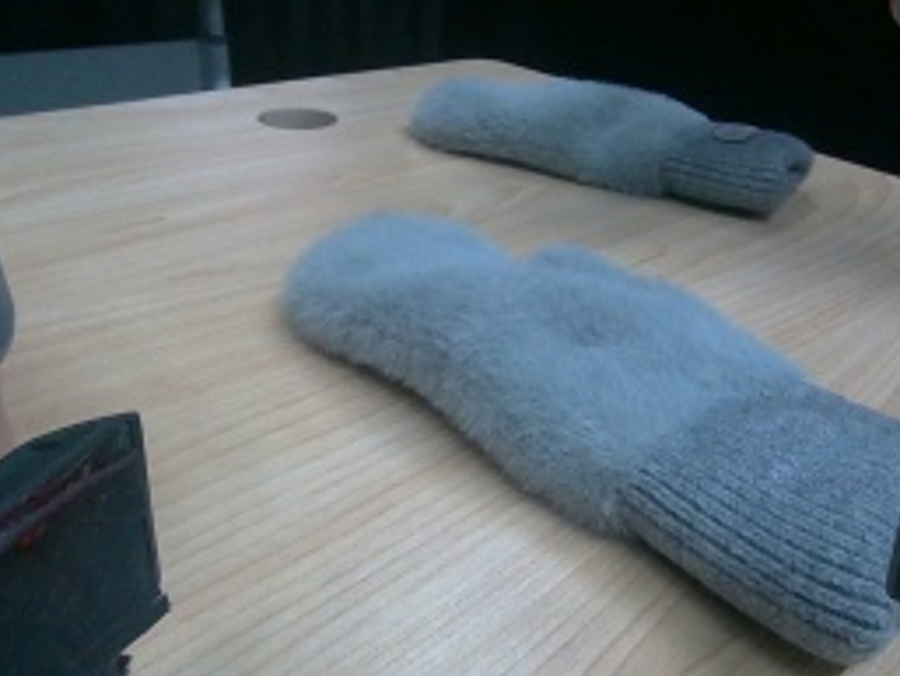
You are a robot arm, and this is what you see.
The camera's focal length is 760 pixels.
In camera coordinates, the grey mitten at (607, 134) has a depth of 15.9 in.
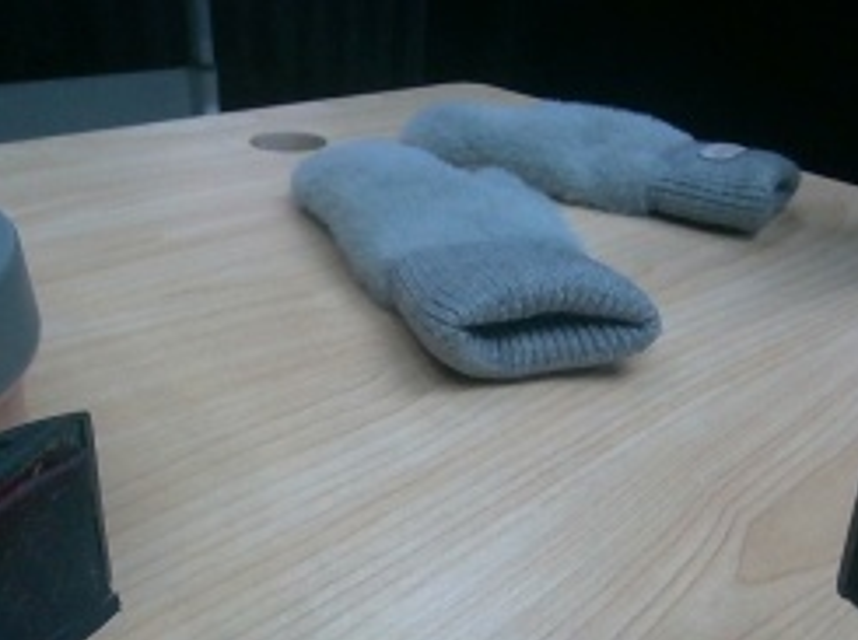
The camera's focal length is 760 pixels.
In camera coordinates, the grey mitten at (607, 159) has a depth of 16.0 in.
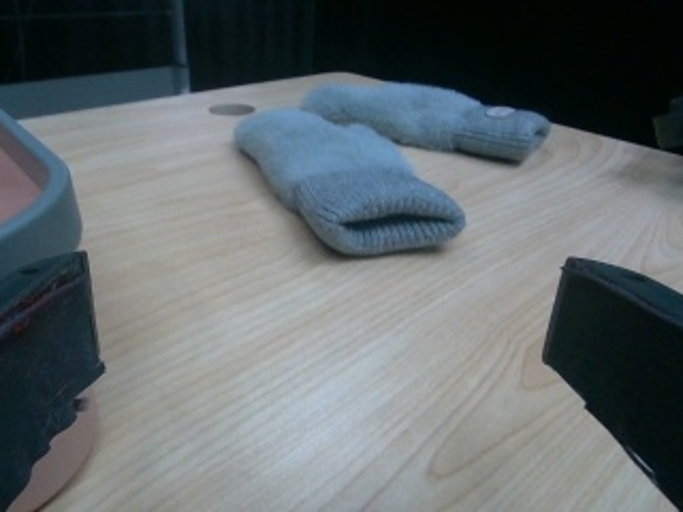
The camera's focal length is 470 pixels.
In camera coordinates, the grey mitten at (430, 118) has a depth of 15.8 in.
